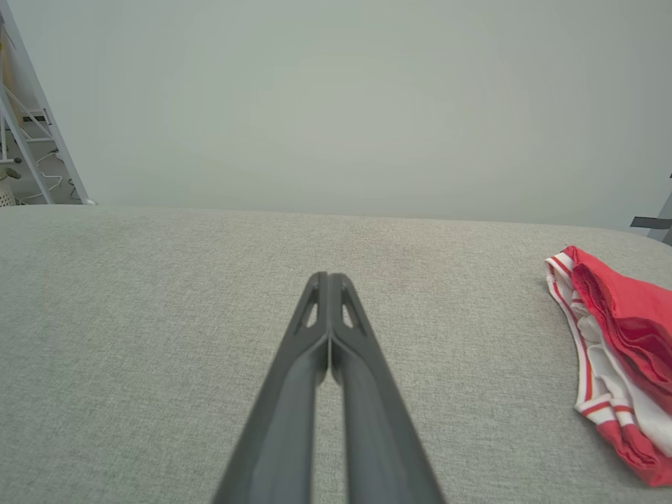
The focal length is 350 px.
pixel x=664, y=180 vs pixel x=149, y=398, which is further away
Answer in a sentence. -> Pixel x=664, y=180, it's more distant.
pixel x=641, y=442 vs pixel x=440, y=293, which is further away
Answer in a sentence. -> Pixel x=440, y=293, it's more distant.
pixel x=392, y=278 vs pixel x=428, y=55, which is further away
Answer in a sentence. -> Pixel x=428, y=55, it's more distant.
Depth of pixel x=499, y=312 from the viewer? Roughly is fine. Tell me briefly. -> 30cm, roughly.
